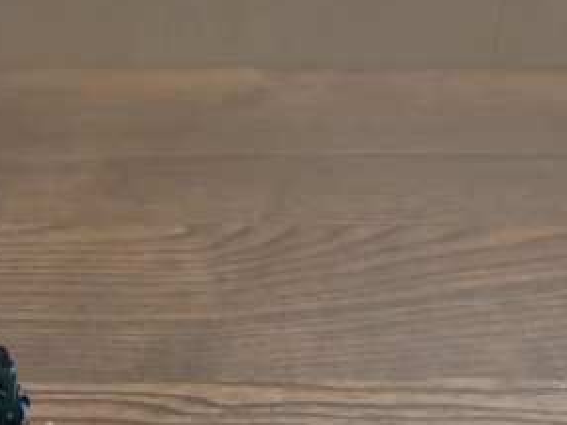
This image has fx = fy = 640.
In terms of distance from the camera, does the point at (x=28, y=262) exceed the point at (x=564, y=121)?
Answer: no
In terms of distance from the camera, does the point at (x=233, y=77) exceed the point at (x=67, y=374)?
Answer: yes
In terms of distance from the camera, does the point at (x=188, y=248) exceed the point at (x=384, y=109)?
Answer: no
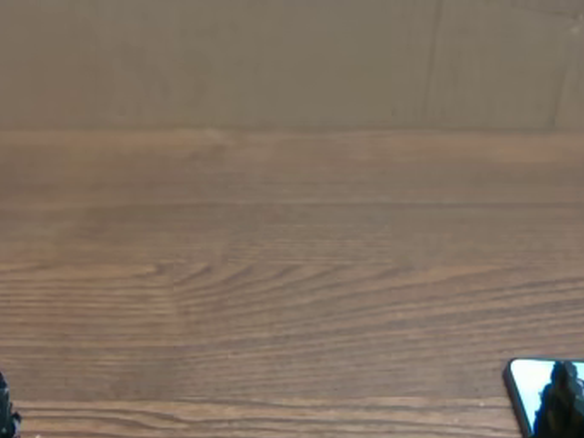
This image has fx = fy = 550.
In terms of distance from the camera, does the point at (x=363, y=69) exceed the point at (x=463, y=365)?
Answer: yes
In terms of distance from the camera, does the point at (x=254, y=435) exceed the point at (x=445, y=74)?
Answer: no
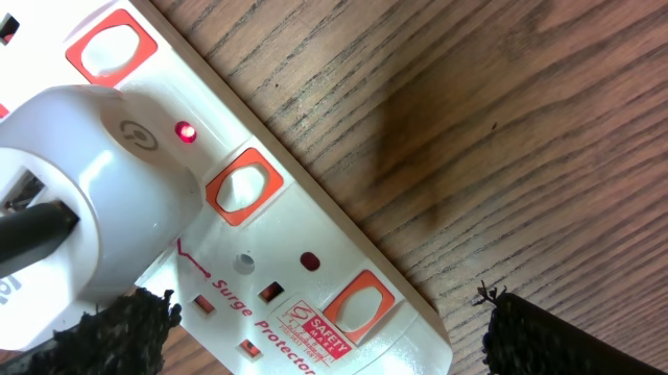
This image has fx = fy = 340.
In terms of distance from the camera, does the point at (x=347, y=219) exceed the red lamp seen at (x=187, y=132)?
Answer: yes
